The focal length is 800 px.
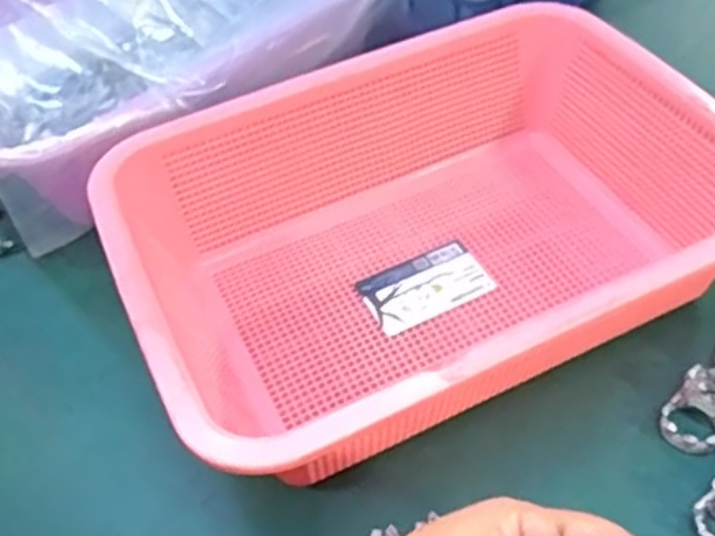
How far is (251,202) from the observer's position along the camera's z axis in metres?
0.47

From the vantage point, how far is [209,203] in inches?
18.06

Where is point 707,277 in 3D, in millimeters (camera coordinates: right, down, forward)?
(179, 5, 403)

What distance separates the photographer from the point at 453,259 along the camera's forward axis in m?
0.45

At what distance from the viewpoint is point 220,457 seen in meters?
0.30

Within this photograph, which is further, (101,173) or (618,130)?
(618,130)

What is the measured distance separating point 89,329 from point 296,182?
0.14 m

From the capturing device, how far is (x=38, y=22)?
534 millimetres

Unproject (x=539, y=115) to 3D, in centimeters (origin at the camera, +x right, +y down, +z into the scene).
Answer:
(11.6, -9.7, 50.8)

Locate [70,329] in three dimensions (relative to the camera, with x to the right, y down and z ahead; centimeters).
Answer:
(-15.8, 3.4, 45.1)

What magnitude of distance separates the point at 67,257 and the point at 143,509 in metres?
0.17

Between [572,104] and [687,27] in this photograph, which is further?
[687,27]

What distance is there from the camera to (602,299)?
0.32m

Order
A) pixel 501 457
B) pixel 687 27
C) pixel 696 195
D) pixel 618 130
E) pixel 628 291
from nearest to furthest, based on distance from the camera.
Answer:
pixel 628 291 < pixel 501 457 < pixel 696 195 < pixel 618 130 < pixel 687 27

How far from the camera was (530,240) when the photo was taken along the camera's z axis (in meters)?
0.46

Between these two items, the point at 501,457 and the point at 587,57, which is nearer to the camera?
the point at 501,457

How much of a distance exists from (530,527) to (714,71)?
16.99 inches

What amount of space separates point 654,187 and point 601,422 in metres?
0.14

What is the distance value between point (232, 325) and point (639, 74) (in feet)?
0.86

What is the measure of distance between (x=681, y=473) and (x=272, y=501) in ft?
0.61

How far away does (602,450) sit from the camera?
1.212 ft

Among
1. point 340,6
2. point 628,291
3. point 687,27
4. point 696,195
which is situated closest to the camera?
point 628,291

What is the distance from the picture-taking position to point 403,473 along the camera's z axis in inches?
14.67
